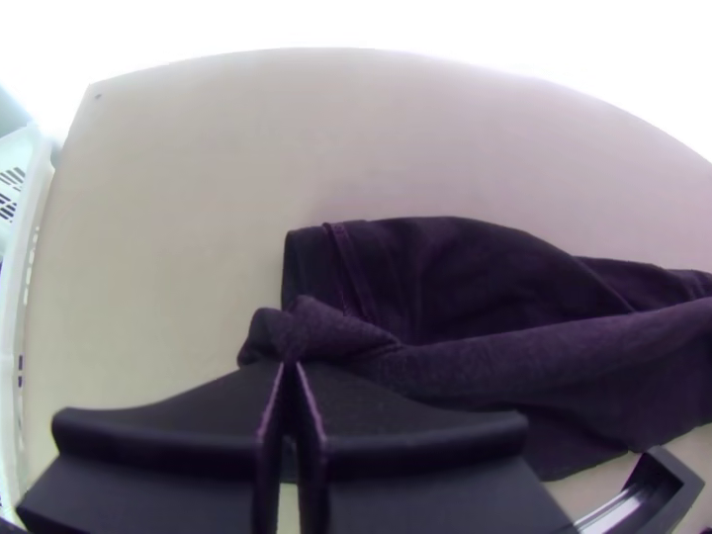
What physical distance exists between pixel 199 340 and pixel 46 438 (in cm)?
17.1

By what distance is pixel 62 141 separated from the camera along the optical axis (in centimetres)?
22.2

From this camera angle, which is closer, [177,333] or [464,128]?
[177,333]

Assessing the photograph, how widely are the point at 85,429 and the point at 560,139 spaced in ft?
1.15

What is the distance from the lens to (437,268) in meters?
0.20

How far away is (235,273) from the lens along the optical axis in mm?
206

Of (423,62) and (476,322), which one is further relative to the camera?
(423,62)

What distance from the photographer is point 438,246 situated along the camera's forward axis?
202mm

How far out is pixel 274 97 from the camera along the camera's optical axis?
24.1 centimetres

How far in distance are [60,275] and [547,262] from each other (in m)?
0.36

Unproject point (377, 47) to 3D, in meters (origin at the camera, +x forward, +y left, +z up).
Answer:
(0.264, -0.029, 0.197)

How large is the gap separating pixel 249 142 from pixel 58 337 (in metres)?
0.21

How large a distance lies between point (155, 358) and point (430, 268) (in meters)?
0.18

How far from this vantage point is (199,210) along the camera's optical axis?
214 millimetres

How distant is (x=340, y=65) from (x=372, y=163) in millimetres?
102

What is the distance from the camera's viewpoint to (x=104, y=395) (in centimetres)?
17.7

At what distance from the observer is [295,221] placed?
21.7cm

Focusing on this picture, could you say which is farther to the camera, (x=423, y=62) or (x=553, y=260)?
(x=423, y=62)

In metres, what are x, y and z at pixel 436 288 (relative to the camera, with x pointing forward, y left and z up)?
(0.200, -0.048, -0.012)

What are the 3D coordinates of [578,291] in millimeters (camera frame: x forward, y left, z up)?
(201, -157, -15)

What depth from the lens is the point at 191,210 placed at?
214mm
